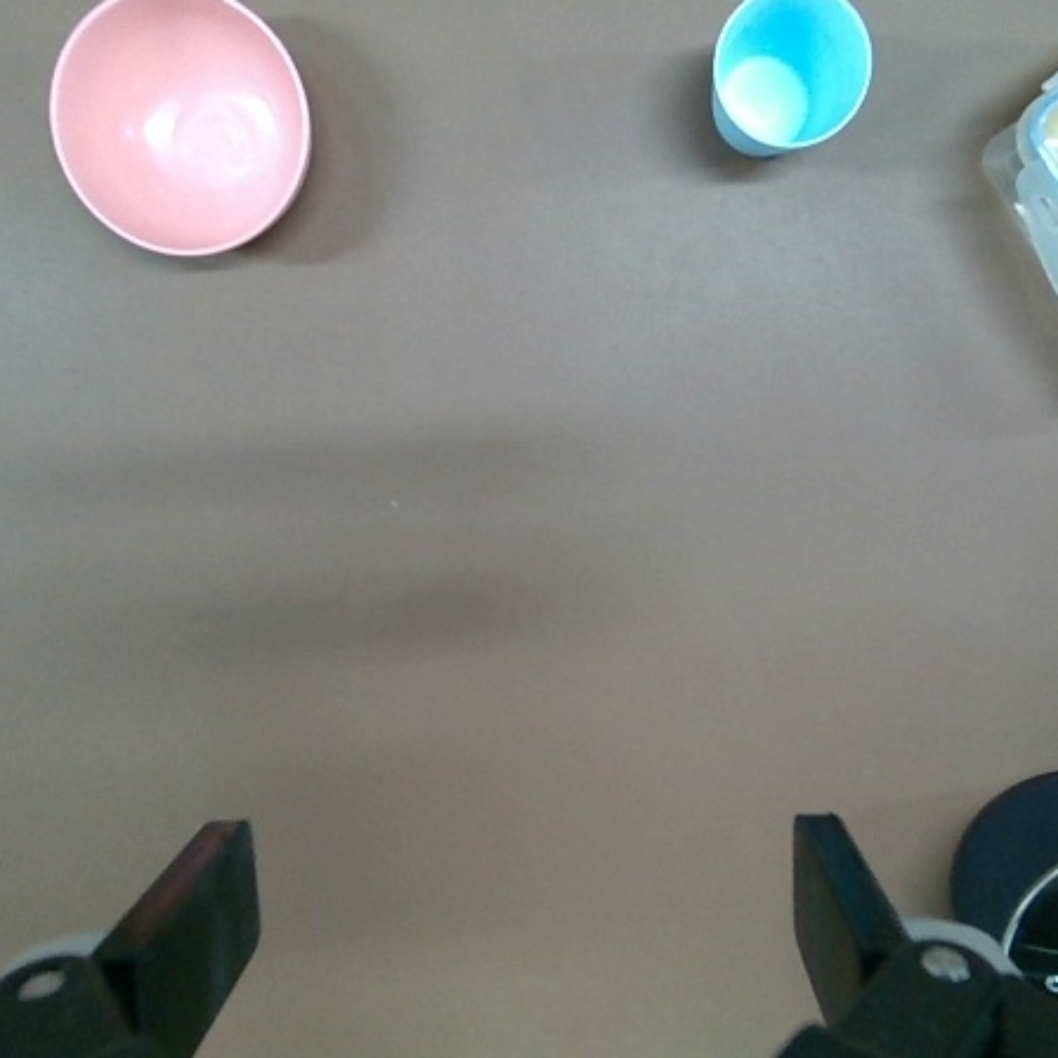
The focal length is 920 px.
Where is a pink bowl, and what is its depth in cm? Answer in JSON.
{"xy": [175, 102], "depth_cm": 50.1}
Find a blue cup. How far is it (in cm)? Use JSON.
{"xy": [797, 43], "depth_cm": 48.3}
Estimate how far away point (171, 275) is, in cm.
53.4
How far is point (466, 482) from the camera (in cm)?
55.5
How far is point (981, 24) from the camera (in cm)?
50.7
